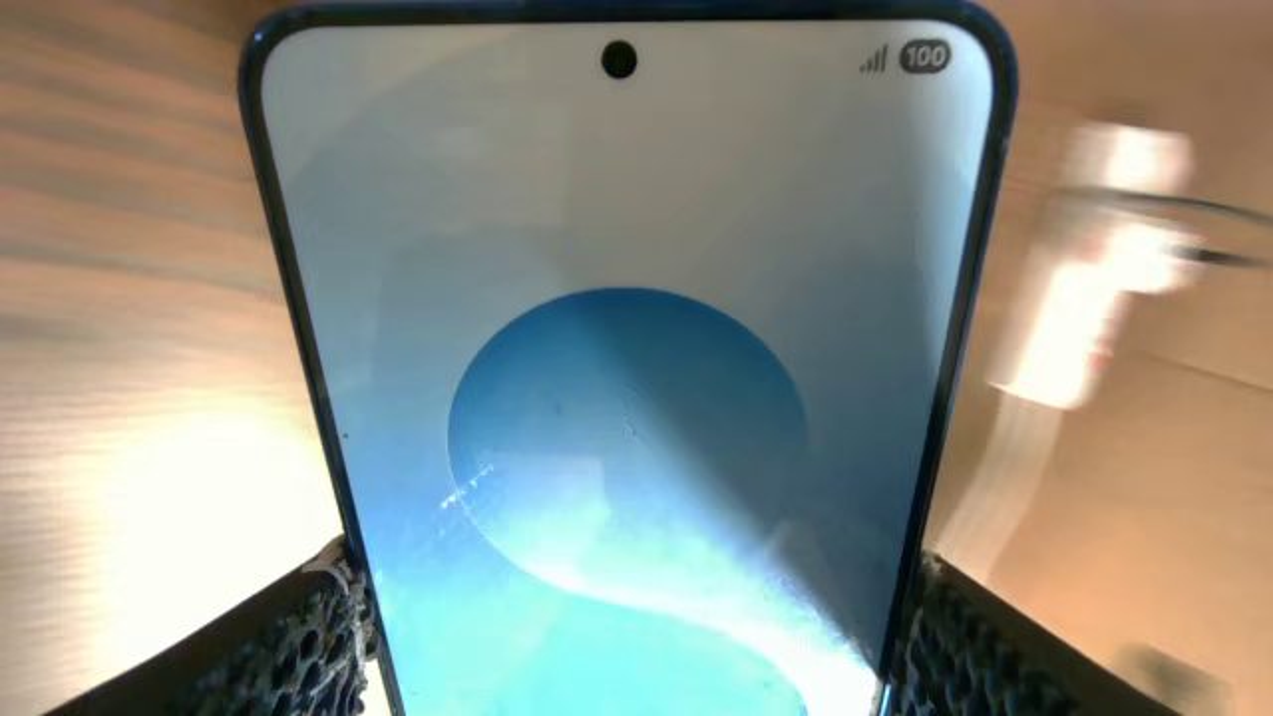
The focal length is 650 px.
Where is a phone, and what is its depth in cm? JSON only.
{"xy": [629, 209], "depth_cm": 6.6}
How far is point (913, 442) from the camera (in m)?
0.08
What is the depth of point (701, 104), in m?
0.06
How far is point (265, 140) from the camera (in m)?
0.07
